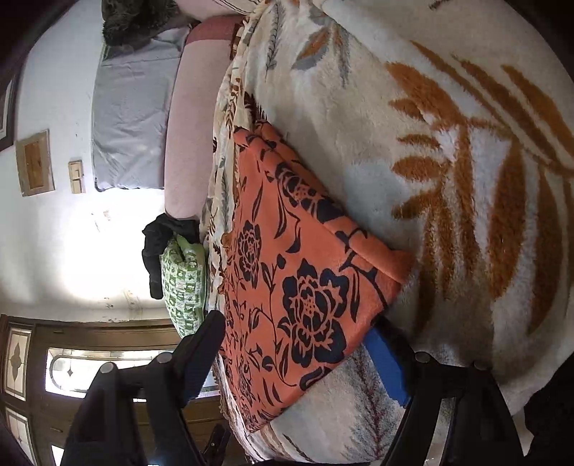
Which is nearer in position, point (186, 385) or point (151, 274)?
point (186, 385)

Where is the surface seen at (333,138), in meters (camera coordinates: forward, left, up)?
(0.129, -0.028, 0.075)

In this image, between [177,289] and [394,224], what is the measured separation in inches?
31.28

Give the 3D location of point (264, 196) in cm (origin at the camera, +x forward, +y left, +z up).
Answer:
(18.3, 2.3, 4.8)

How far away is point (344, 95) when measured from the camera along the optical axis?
0.11 metres

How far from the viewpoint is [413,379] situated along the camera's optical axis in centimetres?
6.2

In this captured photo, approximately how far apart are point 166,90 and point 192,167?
30.7cm

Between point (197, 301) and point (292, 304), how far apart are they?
0.72m

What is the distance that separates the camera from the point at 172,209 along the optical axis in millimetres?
709

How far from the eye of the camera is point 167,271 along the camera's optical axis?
726 millimetres

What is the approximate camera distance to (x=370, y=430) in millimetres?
111

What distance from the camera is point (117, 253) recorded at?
96.5cm

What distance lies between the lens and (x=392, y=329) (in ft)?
0.30

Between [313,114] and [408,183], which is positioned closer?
[408,183]

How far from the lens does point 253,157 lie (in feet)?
0.66

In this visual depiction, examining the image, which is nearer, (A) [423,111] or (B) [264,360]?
(A) [423,111]

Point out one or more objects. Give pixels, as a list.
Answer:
- switch plate [76, 176]

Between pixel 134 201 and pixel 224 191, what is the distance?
2.181 ft
